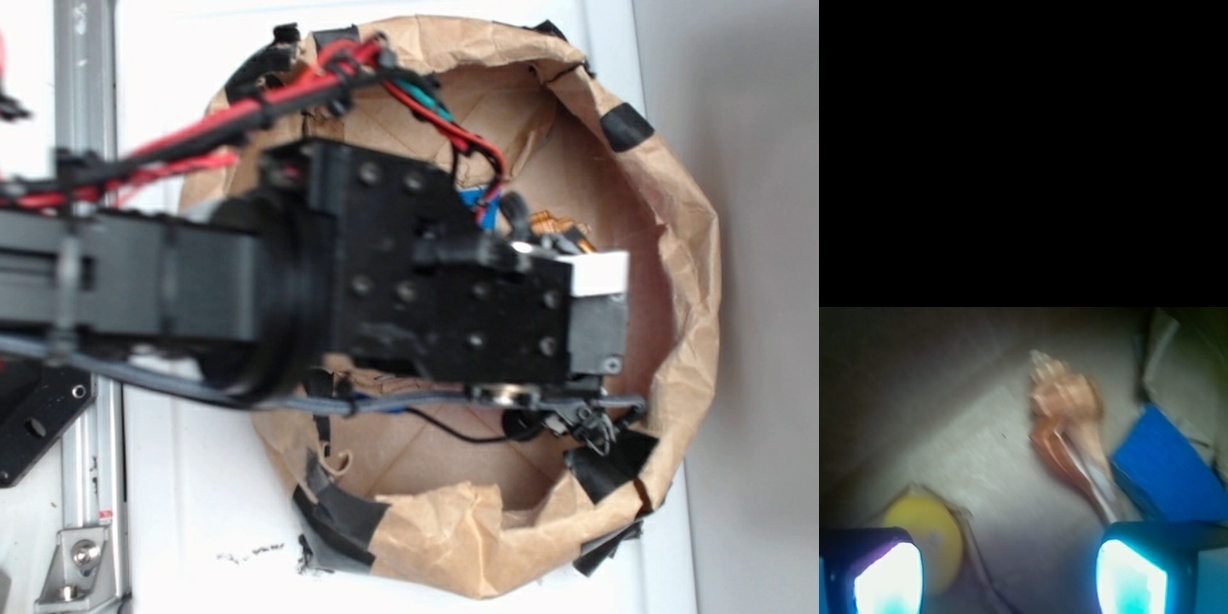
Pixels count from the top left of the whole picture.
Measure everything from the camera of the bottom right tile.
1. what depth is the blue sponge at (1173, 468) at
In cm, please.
9.9 cm
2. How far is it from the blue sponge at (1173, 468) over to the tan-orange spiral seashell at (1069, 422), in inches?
1.9 in
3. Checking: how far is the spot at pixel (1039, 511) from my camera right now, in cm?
10.3 cm
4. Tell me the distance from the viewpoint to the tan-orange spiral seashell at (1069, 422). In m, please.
0.099 m
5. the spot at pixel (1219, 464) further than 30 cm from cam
no
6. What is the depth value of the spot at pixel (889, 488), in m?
0.101 m
